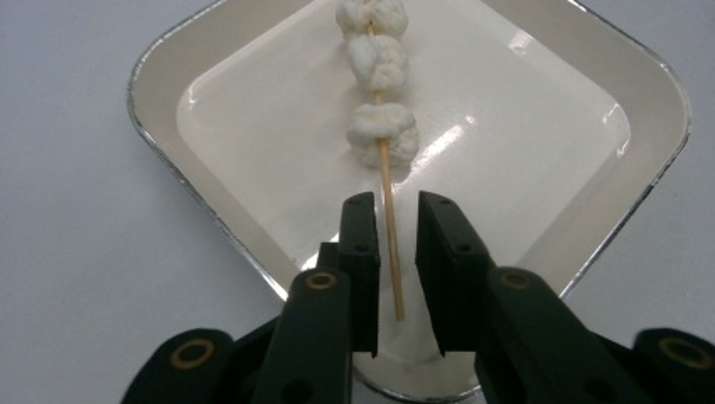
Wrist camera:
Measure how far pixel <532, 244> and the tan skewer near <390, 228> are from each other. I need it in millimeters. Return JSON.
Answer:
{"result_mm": 49}
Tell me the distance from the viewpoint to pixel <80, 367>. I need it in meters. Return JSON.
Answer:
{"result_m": 0.106}
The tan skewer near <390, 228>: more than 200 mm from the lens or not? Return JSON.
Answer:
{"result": false}
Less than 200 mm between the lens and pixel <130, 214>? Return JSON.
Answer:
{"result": true}
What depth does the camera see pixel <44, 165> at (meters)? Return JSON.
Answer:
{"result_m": 0.128}
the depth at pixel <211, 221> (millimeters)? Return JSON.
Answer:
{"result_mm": 123}
